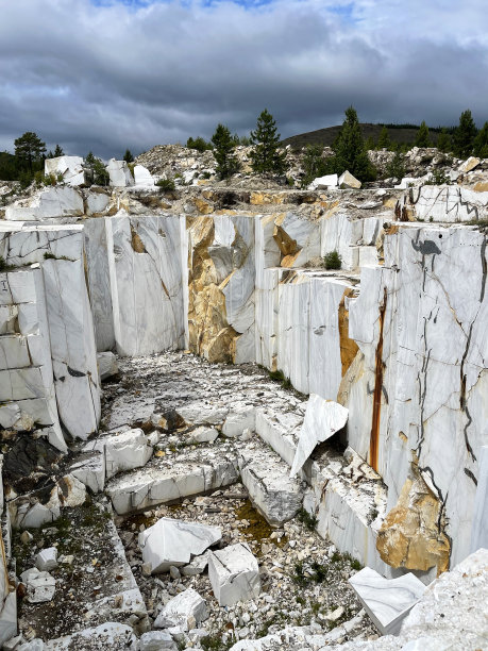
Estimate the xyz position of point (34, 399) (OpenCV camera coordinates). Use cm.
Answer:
(-269, 95, 612)

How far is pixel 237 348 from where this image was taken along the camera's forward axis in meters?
9.78

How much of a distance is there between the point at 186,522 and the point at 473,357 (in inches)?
155

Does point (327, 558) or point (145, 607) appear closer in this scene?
point (145, 607)

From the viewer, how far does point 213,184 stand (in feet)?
48.7

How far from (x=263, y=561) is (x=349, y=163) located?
1482 centimetres

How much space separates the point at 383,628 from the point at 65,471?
4222 mm

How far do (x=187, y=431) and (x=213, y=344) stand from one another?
2.68 meters

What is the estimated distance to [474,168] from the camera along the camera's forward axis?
15203mm

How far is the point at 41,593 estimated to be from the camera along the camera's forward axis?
4699mm

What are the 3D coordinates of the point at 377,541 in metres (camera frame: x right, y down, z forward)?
(1.34, 2.16, 4.76)

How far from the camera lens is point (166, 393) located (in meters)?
8.46

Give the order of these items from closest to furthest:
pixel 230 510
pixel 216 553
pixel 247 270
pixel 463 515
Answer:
pixel 463 515 < pixel 216 553 < pixel 230 510 < pixel 247 270

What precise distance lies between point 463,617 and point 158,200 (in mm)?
10907

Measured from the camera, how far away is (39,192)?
425 inches

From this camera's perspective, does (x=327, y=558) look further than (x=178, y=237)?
No

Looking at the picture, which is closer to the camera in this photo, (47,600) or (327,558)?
(47,600)

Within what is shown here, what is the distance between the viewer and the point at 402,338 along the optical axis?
4672 millimetres

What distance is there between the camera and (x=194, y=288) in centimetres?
1047

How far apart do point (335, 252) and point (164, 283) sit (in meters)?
4.17

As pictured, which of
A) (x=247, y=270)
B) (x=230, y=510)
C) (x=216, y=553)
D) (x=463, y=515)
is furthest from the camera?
(x=247, y=270)

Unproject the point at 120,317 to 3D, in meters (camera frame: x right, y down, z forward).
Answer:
(-2.71, -0.17, 10.48)

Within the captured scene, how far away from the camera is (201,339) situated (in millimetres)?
10336
